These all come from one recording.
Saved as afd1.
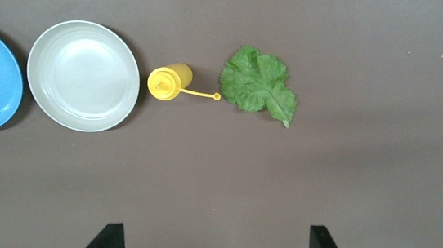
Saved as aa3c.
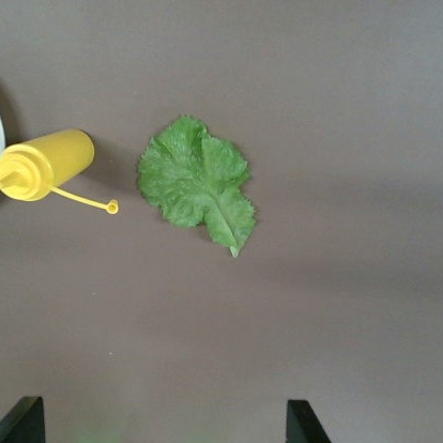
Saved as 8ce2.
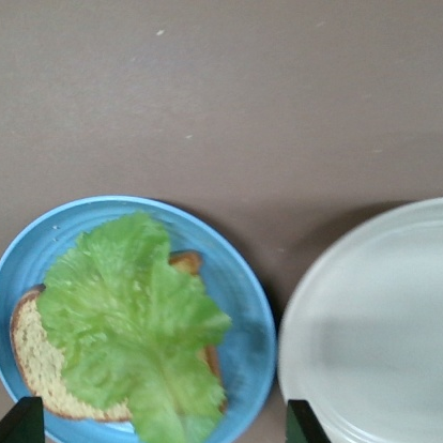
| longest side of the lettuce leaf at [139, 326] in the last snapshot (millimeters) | 154 |
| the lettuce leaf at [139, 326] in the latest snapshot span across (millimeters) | 103 |
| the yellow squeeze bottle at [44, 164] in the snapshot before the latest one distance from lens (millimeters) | 337 |
